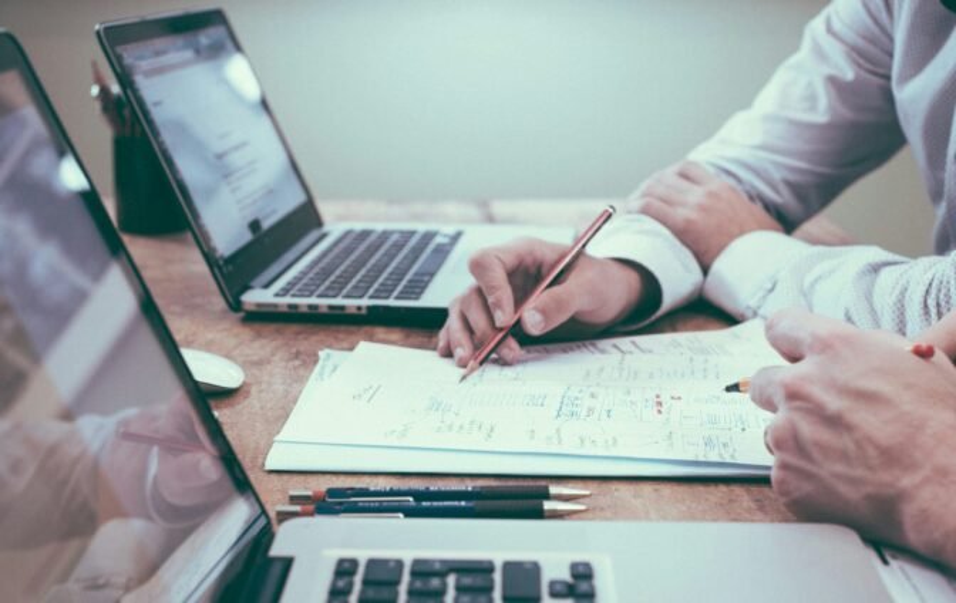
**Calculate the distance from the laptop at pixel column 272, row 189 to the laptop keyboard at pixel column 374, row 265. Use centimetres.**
11.2 centimetres

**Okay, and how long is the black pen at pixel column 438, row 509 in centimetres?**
14.2 centimetres

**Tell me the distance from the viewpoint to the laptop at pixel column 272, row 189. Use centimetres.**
98.8 centimetres

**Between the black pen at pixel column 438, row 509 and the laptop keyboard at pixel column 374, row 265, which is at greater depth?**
The laptop keyboard

